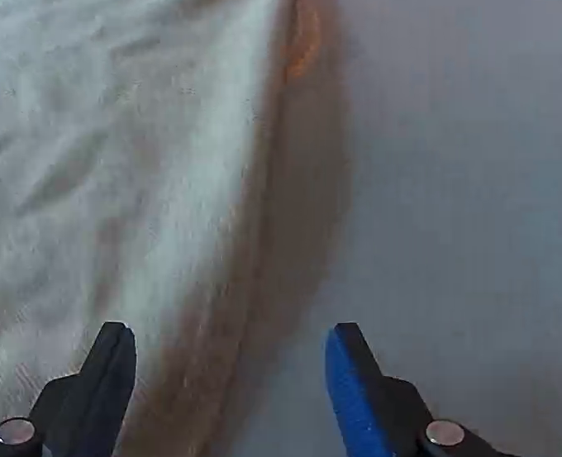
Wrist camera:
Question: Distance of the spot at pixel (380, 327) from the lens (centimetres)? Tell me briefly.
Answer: The camera sees the spot at pixel (380, 327) at a depth of 12.5 cm.

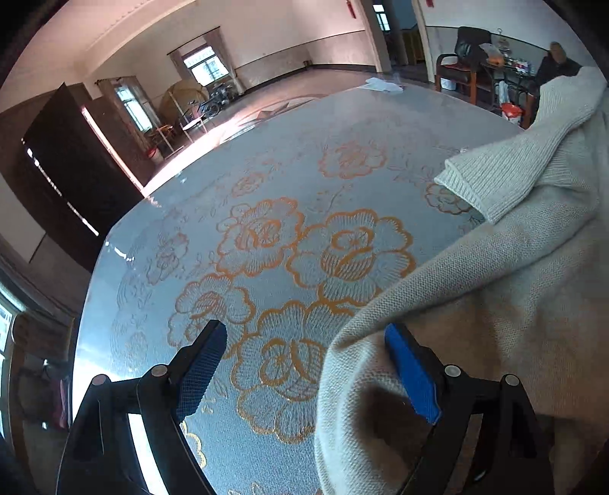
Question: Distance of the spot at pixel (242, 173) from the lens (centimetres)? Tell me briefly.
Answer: The camera sees the spot at pixel (242, 173) at a depth of 39.2 cm.

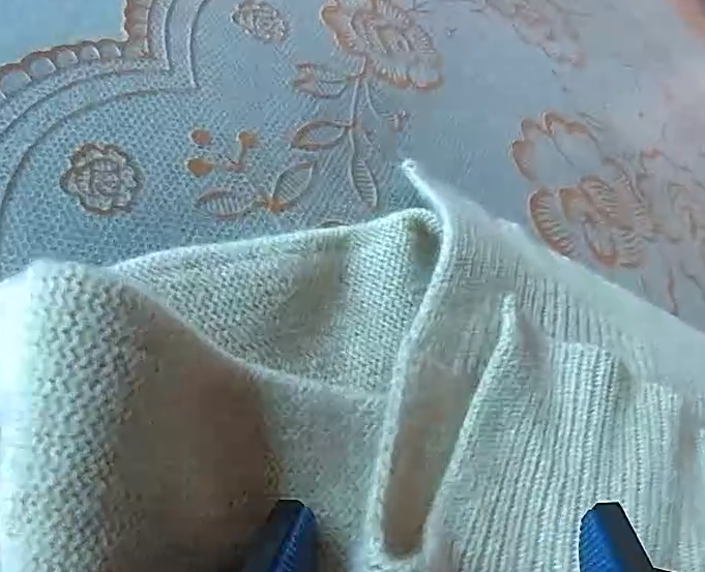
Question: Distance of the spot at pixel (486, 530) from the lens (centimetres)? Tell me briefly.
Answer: The camera sees the spot at pixel (486, 530) at a depth of 13.7 cm.

